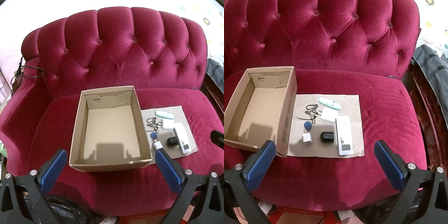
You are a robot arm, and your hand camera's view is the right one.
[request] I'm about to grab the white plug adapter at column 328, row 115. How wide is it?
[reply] Approximately 0.051 m
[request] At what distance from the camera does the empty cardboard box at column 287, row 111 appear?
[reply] Approximately 0.349 m
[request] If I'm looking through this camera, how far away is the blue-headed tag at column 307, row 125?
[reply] Approximately 0.407 m
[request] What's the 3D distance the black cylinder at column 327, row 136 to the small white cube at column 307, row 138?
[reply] Approximately 0.063 m
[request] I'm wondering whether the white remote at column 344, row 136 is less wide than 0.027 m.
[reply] No
